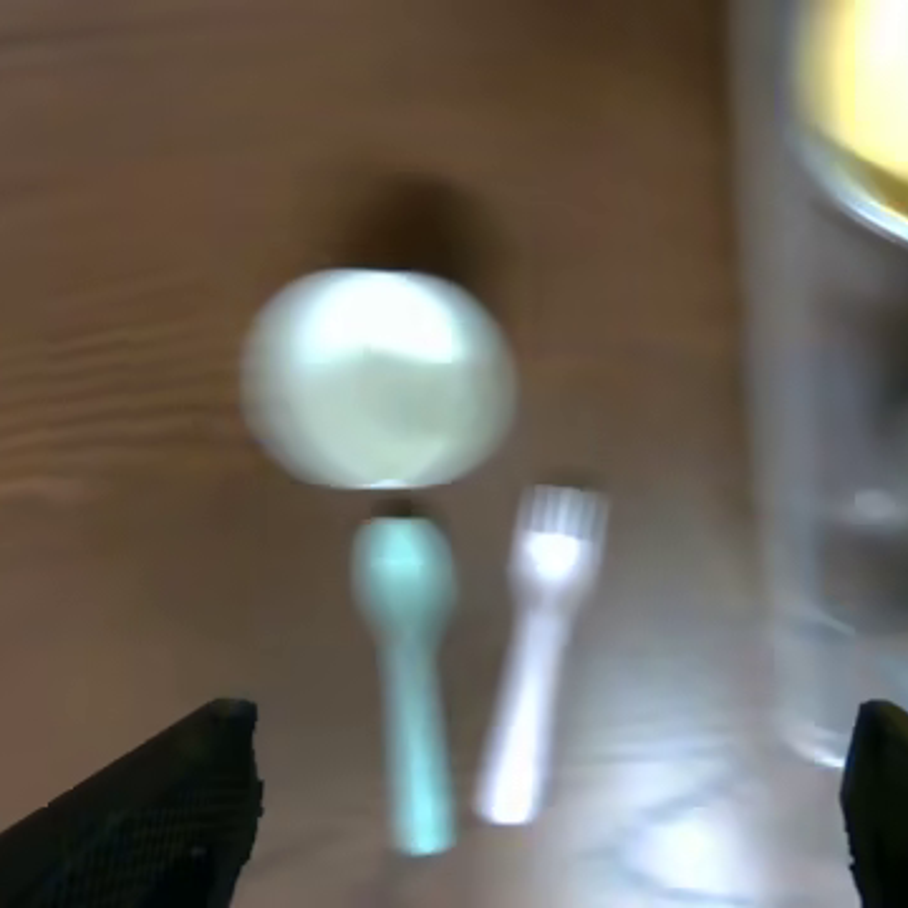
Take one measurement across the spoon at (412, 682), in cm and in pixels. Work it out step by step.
Actual size ~ 15.9 cm
Edges: (399, 518), (427, 852)
Apparent size = sqrt((427 - 399)**2 + (852 - 518)**2) = 335 px
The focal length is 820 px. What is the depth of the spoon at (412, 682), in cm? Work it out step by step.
Depth = focal length * actual size / apparent size = 820 * 15.9 / 335 = 38.9 cm
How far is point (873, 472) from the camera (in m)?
0.355
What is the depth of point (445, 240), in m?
0.362
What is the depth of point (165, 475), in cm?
38.2
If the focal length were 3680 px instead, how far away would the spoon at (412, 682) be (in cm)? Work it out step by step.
Depth = focal length * actual size / apparent size = 3680 * 15.9 / 335 = 174.7 cm
